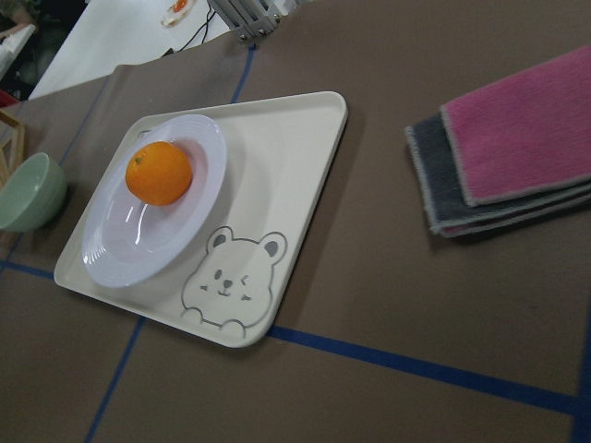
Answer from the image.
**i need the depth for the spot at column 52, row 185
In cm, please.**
58 cm.

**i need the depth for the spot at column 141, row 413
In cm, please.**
37 cm.

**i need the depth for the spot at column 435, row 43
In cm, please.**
38 cm.

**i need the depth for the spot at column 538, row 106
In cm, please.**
29 cm.

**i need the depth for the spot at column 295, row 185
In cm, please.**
39 cm.

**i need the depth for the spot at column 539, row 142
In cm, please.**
28 cm.

